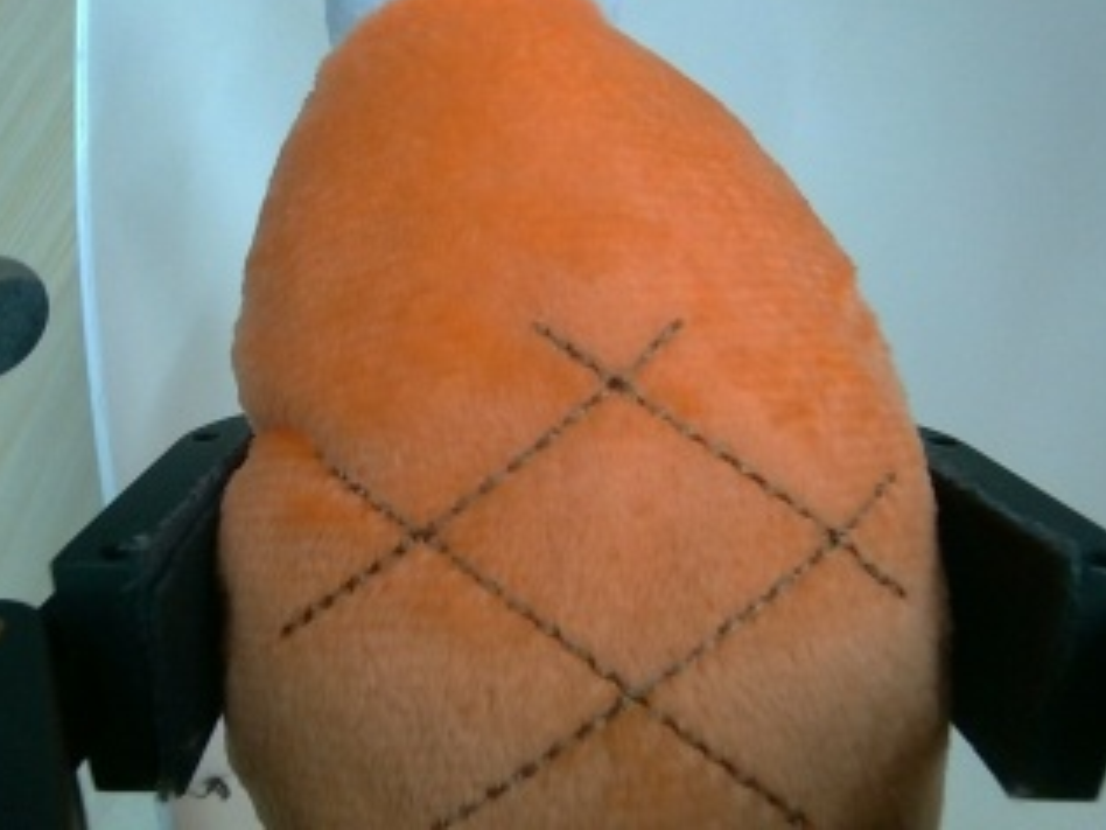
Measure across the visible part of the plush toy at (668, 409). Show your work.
True size ≈ 6.4 cm
Edges: (246, 409), (904, 409)
Apparent size = 904 - 246 = 658 px
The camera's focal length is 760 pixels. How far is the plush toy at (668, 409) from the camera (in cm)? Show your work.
Distance = focal length · true size / apparent size = 760 · 6.4 / 658 = 7.4 cm
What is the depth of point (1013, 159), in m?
0.177
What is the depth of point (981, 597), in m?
0.074
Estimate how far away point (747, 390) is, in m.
0.066
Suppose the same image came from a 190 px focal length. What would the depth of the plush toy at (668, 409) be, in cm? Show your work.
Distance = focal length · true size / apparent size = 190 · 6.4 / 658 = 1.8 cm
